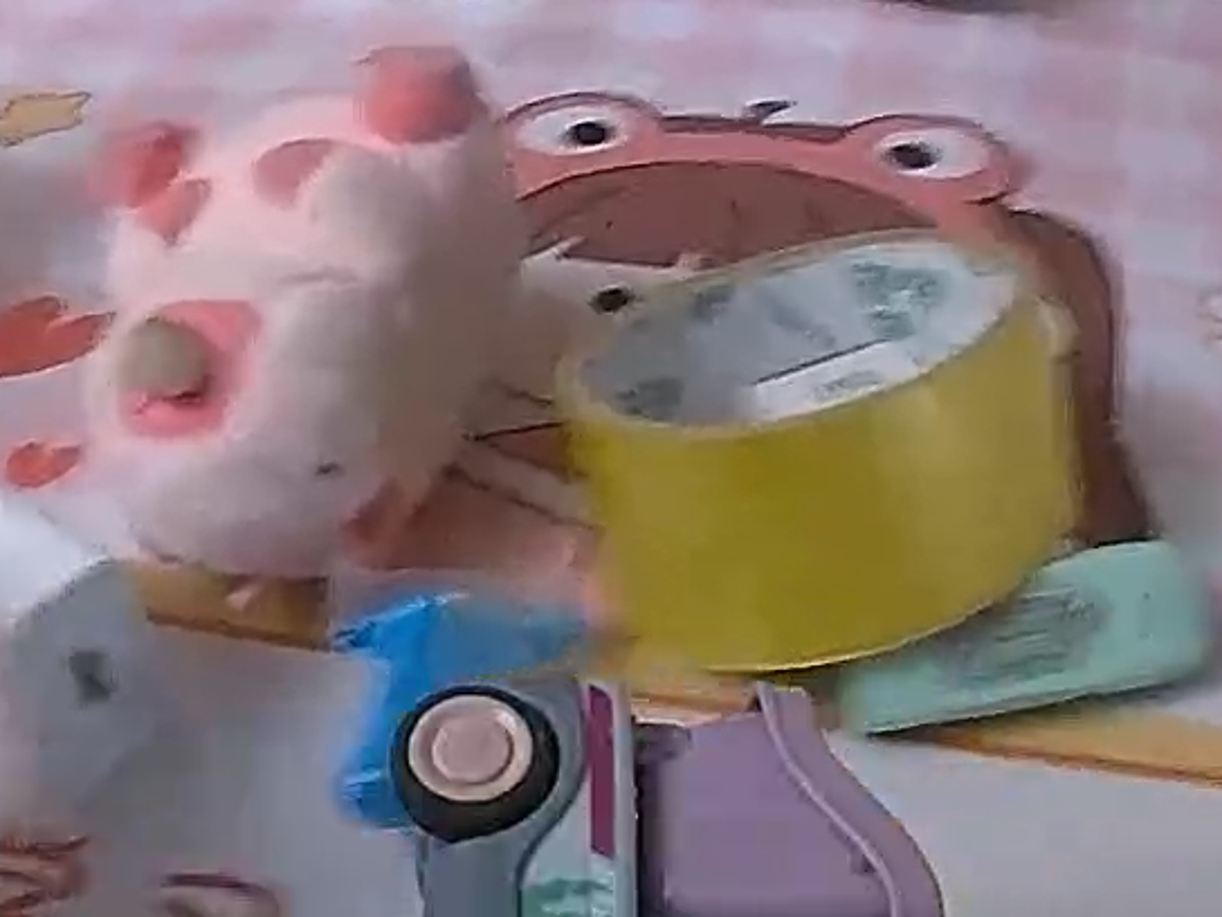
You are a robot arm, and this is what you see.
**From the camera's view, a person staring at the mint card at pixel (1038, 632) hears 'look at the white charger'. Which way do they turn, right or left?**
Left.

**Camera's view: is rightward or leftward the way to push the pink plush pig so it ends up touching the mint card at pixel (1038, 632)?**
Rightward.

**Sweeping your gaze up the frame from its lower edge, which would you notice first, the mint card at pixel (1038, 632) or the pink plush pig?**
The mint card.

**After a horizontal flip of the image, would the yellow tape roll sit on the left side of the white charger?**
Yes.

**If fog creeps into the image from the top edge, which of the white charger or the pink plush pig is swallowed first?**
The pink plush pig.

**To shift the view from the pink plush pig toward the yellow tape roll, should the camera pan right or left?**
Right.

